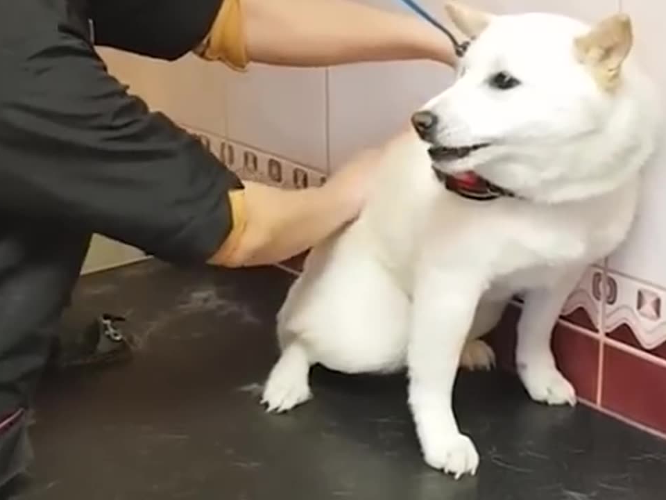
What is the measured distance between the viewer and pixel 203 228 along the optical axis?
1004mm

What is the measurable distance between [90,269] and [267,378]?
42 cm

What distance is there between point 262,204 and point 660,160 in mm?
326

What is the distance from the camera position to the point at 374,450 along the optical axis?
3.88 feet

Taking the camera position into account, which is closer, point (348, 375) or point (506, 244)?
point (506, 244)

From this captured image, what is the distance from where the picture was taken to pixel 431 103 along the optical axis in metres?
1.05

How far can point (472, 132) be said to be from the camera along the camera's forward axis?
3.34 feet

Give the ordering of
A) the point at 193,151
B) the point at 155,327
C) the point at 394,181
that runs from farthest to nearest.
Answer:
the point at 155,327, the point at 394,181, the point at 193,151

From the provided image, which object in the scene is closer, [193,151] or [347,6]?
[193,151]

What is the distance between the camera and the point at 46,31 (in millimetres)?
911

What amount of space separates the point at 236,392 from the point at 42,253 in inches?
13.1

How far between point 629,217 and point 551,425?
0.66 ft

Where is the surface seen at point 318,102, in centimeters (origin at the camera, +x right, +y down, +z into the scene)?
(-2, -15, 149)

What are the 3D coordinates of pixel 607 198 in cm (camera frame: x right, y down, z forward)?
(21, -4, 111)

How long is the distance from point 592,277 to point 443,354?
17cm

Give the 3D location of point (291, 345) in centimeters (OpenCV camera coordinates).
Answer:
(-4, 9, 131)

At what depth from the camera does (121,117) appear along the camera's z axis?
37.4 inches

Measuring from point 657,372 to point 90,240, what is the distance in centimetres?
48

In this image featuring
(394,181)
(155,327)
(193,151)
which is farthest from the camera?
(155,327)

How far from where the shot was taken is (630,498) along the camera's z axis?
1105mm

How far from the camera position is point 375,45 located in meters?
1.22

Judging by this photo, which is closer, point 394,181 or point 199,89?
point 394,181

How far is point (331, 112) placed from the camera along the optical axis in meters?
1.47
